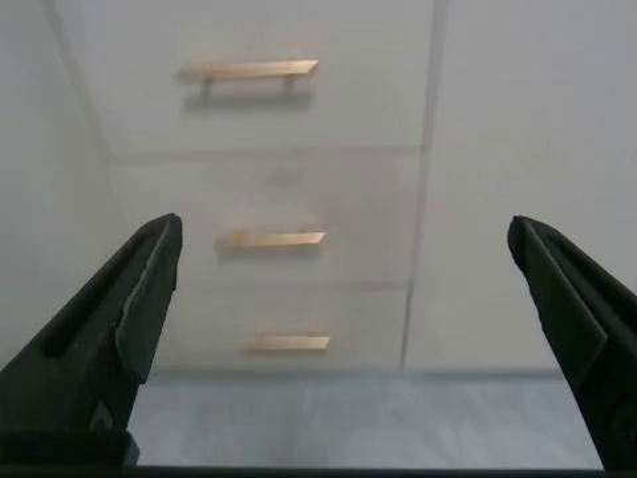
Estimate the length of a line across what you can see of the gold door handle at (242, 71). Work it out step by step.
Actual size ≈ 15.0 cm
Endpoints: (178, 73), (313, 69)
Apparent size = sqrt((313 - 178)^2 + (73 - 69)^2) = 135 px
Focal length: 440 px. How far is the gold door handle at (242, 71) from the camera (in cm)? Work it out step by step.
Distance = focal length * actual size / apparent size = 440 * 15.0 / 135 = 48.9 cm
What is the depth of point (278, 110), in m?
0.505
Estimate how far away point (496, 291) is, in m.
0.686
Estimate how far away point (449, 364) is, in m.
0.832
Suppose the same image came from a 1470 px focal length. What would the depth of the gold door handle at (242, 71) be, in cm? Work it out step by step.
Distance = focal length * actual size / apparent size = 1470 * 15.0 / 135 = 163.3 cm
